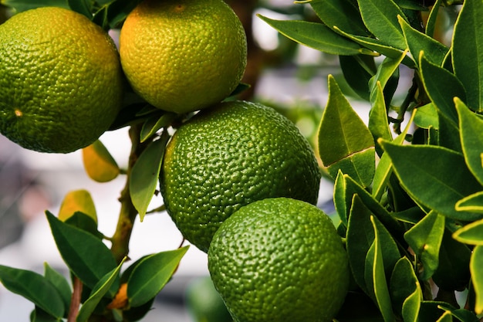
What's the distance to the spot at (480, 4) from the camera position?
Approx. 308 mm

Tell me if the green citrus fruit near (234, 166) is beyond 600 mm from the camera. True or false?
False

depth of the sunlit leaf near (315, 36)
Approx. 363 mm

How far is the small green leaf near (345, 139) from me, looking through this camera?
Approx. 333 mm

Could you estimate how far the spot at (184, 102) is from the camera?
Approx. 361 mm

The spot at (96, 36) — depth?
Approx. 365 mm

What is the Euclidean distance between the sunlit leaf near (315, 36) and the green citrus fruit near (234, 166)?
Approx. 61 mm

